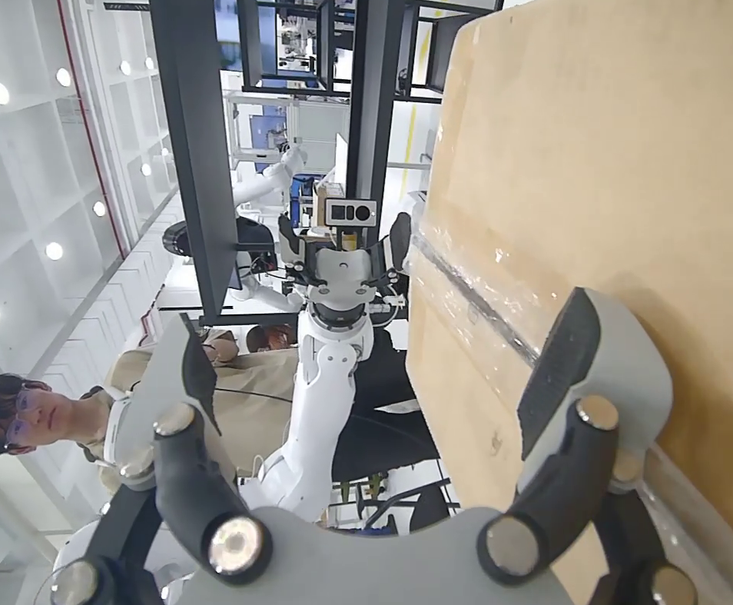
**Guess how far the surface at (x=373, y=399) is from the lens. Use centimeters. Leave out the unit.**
87.3

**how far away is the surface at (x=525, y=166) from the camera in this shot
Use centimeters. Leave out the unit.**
13.7

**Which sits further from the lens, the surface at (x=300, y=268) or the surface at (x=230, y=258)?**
surface at (x=230, y=258)

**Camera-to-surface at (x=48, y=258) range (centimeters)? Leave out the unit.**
428.8

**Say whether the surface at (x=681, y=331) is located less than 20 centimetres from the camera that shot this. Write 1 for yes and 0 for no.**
1

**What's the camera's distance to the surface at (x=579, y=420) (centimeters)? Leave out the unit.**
6.8

